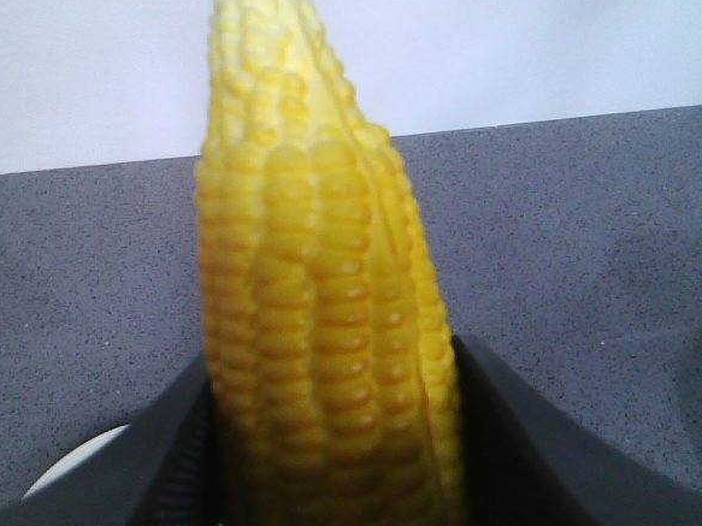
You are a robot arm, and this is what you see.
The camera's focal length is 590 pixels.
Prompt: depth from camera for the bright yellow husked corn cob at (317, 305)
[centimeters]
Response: 9.0 centimeters

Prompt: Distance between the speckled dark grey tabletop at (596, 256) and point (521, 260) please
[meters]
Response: 0.068 meters

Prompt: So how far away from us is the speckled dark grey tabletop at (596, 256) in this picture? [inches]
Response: 21.5 inches

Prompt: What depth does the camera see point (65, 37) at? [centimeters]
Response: 48.1 centimeters

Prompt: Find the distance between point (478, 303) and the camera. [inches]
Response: 20.2 inches

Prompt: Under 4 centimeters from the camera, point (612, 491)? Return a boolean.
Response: false

